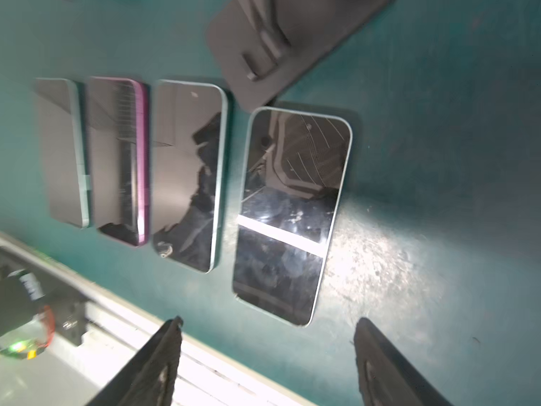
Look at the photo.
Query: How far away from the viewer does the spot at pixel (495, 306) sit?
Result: Around 146 mm
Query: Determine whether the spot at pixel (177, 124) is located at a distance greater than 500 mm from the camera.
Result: Nope
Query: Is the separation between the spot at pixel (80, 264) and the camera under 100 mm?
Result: Nope
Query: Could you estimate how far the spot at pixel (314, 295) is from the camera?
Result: Around 181 mm
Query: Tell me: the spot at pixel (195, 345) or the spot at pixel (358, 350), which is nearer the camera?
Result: The spot at pixel (358, 350)
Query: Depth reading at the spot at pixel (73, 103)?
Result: Around 240 mm
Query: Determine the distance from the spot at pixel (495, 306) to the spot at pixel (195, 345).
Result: Around 244 mm
